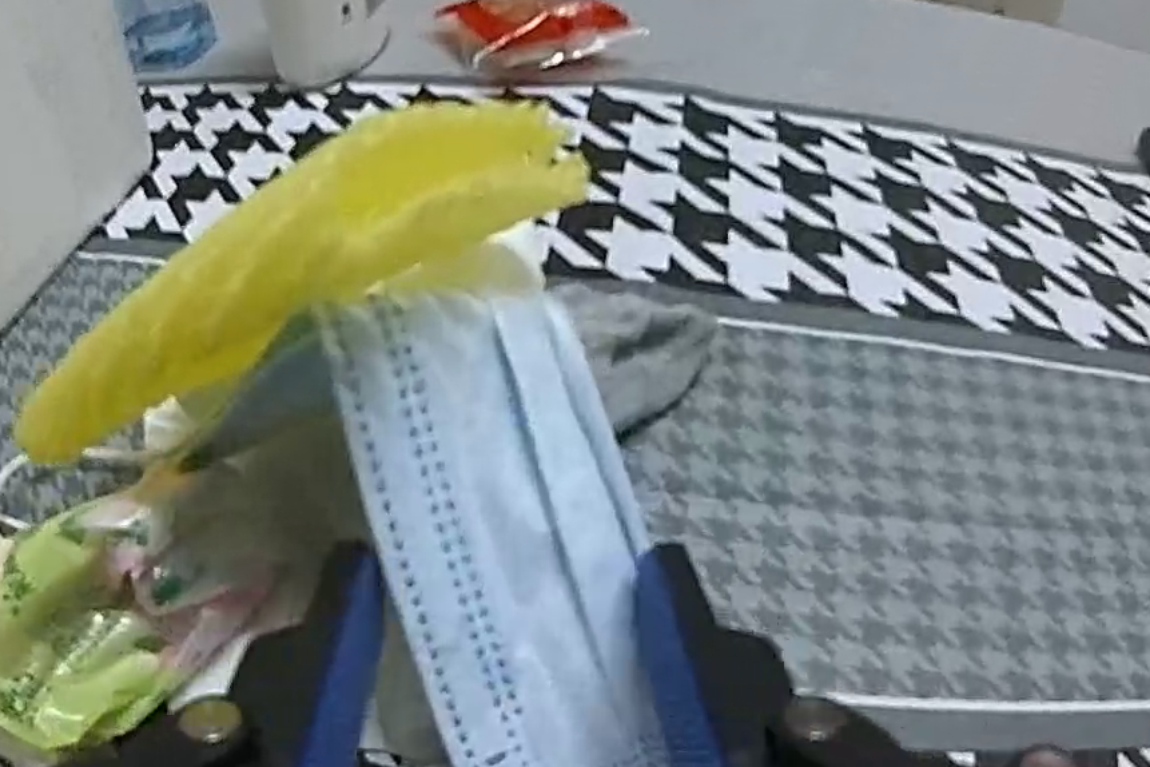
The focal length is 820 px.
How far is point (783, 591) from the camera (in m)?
0.159
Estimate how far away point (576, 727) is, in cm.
11.8
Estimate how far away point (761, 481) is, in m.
0.179
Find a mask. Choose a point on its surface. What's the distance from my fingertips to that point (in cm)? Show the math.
Where the fingertips would meet: pixel (514, 578), depth ~ 12.9 cm
Mask: pixel (502, 513), depth ~ 12.2 cm
Forward = object depth - fingertip depth = 12.2 - 12.9 = -0.7 cm
Right of the fingertips ~ -0.2 cm
Down from the fingertips ~ -1.2 cm
Straight-line distance = sqrt(forward**2 + right**2 + down**2) = sqrt((-0.7)**2 + (-0.2)**2 + (-1.2)**2) = 1.4 cm
